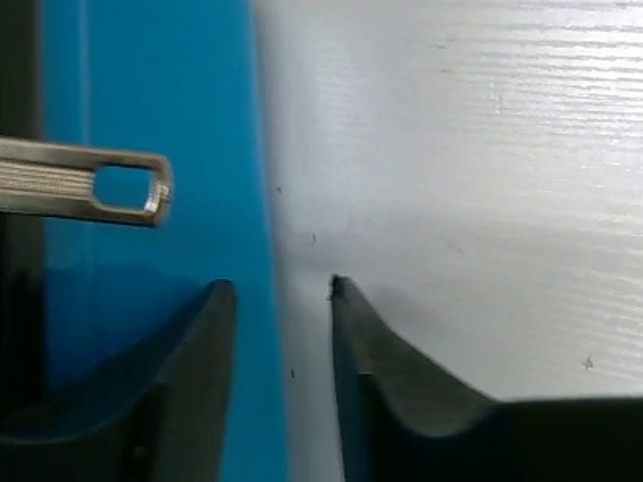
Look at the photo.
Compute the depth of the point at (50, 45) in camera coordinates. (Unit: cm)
approx. 11.7 centimeters
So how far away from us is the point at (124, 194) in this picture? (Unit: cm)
approx. 11.4 centimeters
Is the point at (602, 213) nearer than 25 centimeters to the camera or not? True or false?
true
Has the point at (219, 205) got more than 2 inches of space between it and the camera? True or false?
true
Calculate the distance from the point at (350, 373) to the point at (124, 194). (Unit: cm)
approx. 5.3 centimeters
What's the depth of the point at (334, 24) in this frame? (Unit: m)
approx. 0.191 meters
